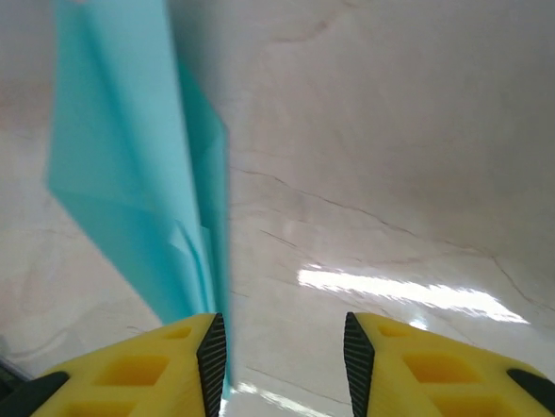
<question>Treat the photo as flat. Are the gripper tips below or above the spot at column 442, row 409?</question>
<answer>above</answer>
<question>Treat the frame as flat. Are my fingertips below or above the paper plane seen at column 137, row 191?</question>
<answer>below</answer>
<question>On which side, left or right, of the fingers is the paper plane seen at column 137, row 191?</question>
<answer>left</answer>
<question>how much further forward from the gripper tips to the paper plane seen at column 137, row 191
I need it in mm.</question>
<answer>82 mm</answer>
